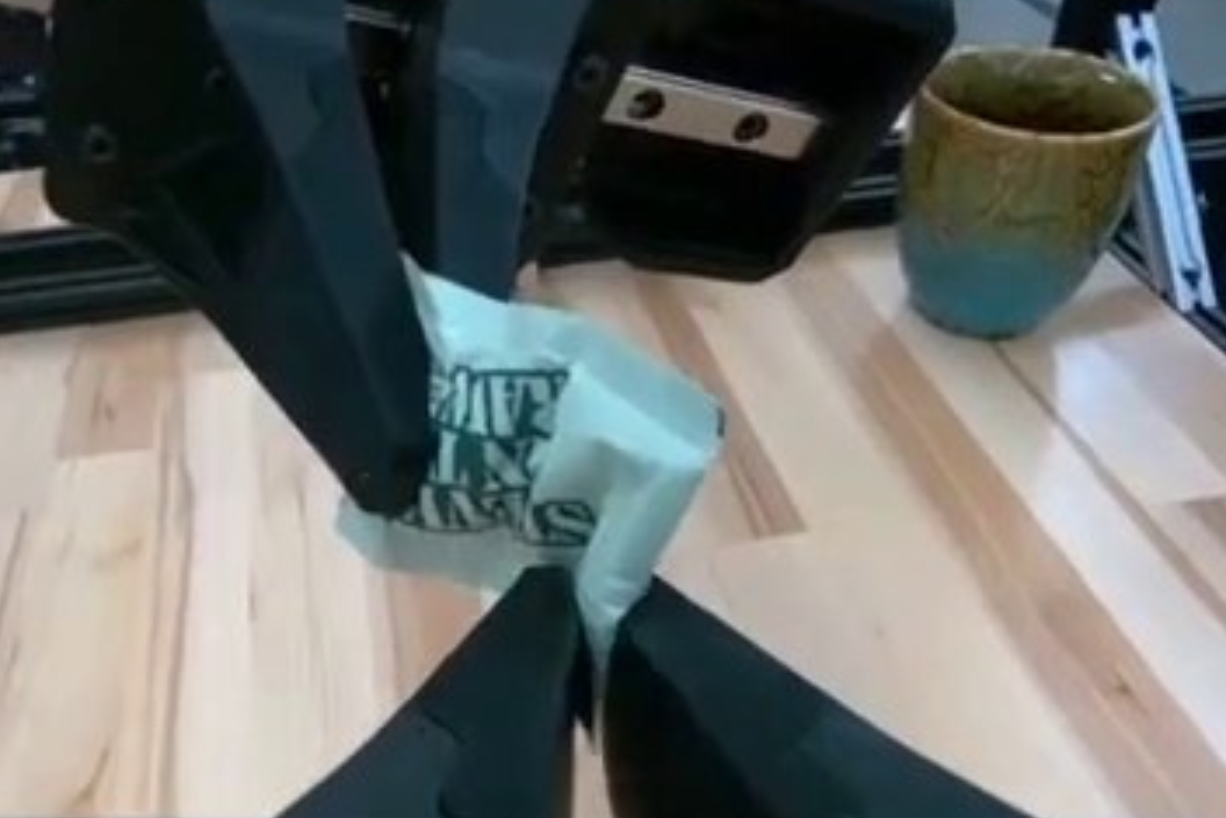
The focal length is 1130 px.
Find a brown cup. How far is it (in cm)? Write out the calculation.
Position in the image: (994, 217)
Opposite edges: (962, 331), (1056, 50)
Size in pixels = √((1056 − 962)² + (331 − 50)²) = 296 px
Actual size ≈ 13.5 cm
Depth = focal length × actual size ÷ size in pixels = 1130 × 13.5 ÷ 296 = 51.5 cm
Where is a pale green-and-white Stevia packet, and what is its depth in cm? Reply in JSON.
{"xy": [576, 429], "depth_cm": 10.1}
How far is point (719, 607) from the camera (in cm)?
41.8
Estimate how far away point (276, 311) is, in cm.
12.5
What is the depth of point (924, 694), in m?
0.384
